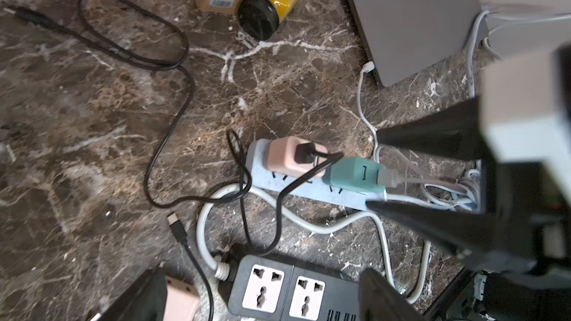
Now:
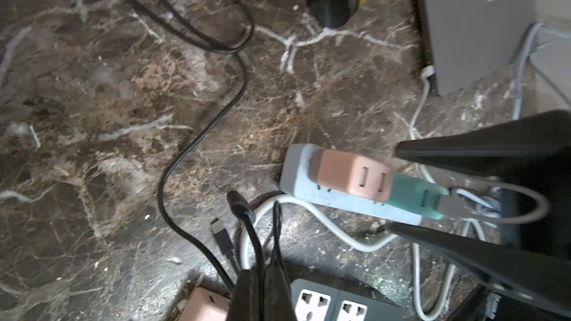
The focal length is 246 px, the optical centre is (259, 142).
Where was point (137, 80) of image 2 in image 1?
[93, 101]
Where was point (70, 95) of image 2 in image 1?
[38, 118]
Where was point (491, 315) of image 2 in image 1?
[480, 297]
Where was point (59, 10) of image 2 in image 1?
[27, 55]
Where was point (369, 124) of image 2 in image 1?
[315, 119]
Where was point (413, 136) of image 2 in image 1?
[363, 126]
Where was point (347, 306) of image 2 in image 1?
[303, 282]
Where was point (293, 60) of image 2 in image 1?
[233, 71]
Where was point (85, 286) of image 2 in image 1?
[56, 274]
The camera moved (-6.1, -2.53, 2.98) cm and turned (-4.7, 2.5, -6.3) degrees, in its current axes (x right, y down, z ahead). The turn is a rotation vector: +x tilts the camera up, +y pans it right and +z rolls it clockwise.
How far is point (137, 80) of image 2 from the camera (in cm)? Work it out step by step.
Match in image 1: (93, 101)
Lens distortion: small
With the camera's turn undone = (93, 101) rotated by (4.7, -2.5, 6.3) degrees = (80, 59)
Shift in x = 80 - 137 = -57 px
Pixels from centre = 80 - 259 = -179 px
Depth = (focal length * move right - pixels from centre * move ahead) / shift = (246 * (-6.1) - (-179) * 2.98) / (-57) = (-1500.6 - (-533.42)) / (-57) = -967.18 / (-57) = 17.0 cm
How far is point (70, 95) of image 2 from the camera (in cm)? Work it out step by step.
Match in image 1: (38, 118)
Lens distortion: small
With the camera's turn undone = (38, 118) rotated by (4.7, -2.5, 6.3) degrees = (19, 70)
Shift in x = 19 - 70 = -51 px
Pixels from centre = 19 - 259 = -240 px
Depth = (focal length * move right - pixels from centre * move ahead) / shift = (246 * (-6.1) - (-240) * 2.98) / (-51) = (-1500.6 - (-715.2)) / (-51) = -785.4 / (-51) = 15.4 cm
